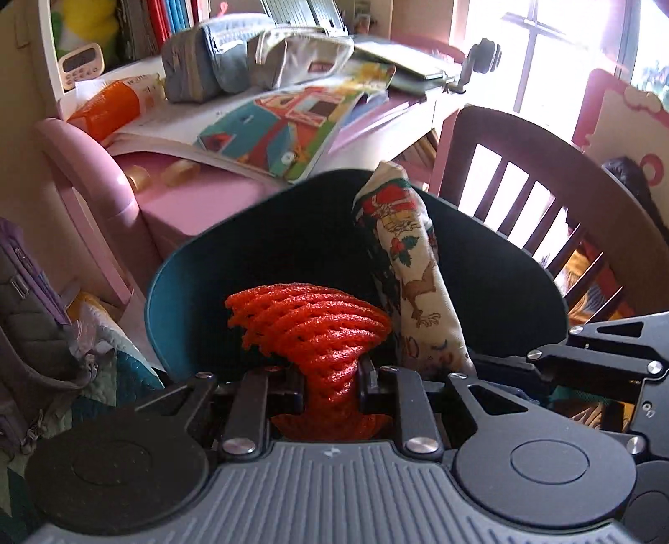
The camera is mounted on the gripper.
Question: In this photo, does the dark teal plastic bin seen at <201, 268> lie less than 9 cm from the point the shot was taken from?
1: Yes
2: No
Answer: 2: No

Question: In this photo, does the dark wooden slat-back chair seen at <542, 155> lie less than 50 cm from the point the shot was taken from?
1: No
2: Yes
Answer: 2: Yes

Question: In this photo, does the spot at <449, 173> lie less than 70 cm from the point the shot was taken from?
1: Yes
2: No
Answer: 1: Yes

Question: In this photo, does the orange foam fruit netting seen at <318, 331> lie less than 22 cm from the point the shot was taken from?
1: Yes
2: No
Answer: 1: Yes

